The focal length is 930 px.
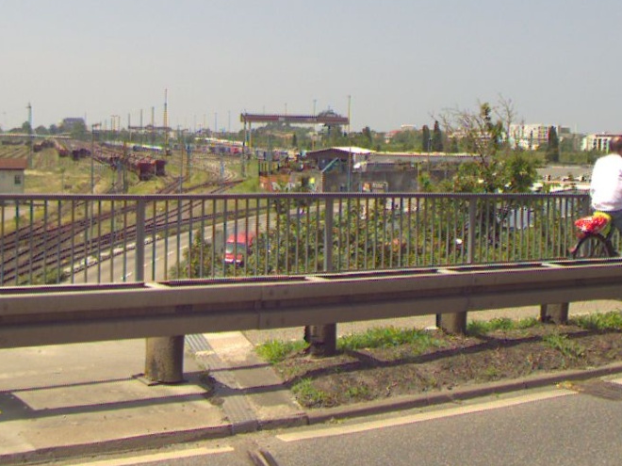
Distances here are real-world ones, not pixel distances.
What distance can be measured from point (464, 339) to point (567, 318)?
1513mm

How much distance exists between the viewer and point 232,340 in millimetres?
7257

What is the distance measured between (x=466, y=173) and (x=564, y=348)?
13.7 meters

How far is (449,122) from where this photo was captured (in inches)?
813

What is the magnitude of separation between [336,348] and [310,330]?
0.35m

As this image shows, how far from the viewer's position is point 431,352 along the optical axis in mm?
7179

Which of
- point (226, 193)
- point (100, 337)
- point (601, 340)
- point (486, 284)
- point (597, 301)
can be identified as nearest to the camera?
point (100, 337)

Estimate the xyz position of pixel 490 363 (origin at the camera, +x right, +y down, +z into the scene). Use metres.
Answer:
(1.32, 0.93, 7.20)

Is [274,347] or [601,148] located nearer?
[274,347]

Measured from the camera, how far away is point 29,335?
5244 millimetres

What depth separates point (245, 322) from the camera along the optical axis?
6160 millimetres

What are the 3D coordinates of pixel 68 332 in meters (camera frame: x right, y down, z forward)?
(-1.43, 0.56, 5.36)

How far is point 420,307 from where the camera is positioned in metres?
7.12

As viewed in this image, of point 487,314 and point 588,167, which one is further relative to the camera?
point 588,167

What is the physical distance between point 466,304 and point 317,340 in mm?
1304

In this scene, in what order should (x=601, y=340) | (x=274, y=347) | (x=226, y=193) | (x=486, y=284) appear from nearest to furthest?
(x=274, y=347) < (x=486, y=284) < (x=601, y=340) < (x=226, y=193)

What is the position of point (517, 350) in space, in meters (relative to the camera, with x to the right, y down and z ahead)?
(1.58, 0.87, 7.48)

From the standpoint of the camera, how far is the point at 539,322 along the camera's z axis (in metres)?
8.35

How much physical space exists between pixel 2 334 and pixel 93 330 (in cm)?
58

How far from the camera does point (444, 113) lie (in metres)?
20.5

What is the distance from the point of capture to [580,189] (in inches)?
419

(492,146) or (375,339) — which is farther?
(492,146)

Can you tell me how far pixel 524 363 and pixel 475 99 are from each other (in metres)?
14.7
